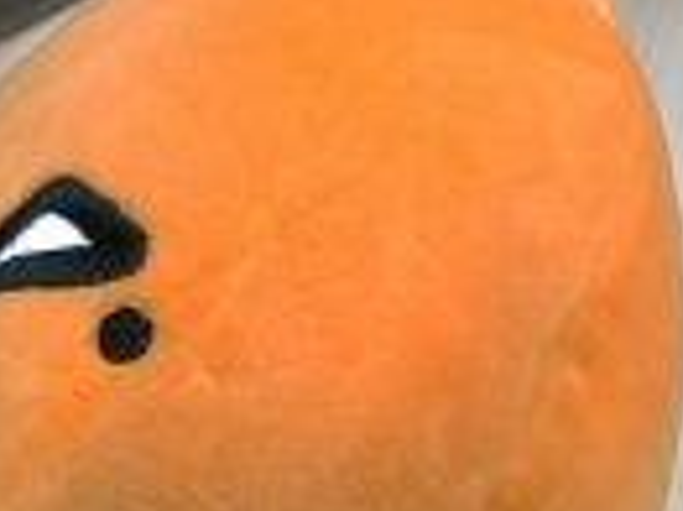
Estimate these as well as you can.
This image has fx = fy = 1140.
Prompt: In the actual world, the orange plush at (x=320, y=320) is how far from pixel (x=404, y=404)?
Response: 1.2 centimetres.

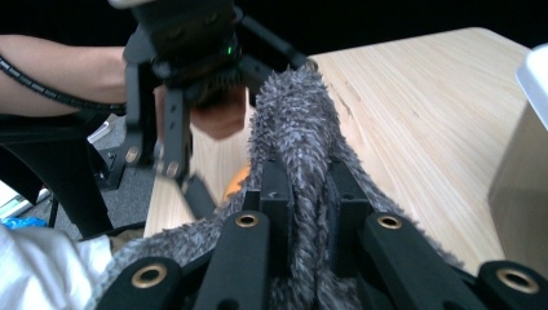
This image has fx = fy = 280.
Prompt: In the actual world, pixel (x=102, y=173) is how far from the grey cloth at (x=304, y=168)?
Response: 145.9 centimetres.

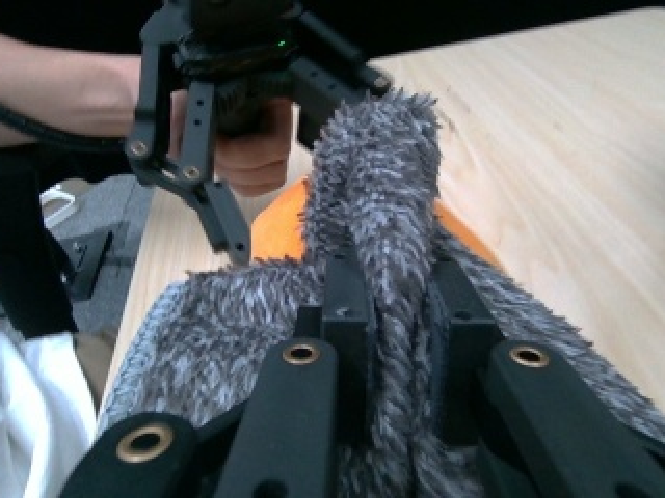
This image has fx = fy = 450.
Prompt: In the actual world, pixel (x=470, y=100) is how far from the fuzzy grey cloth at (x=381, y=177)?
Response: 37.6 centimetres.

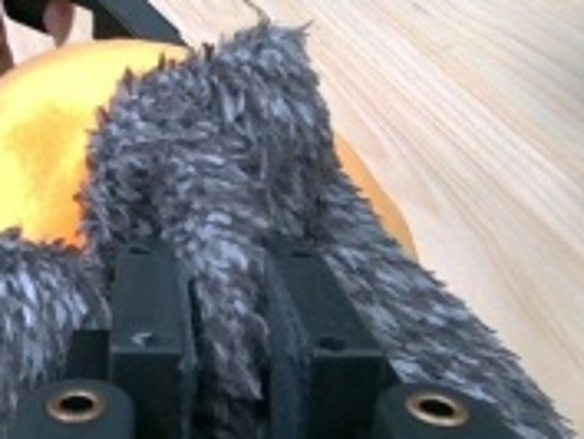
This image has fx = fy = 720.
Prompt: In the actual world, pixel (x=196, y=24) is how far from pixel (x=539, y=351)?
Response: 26.5 centimetres.

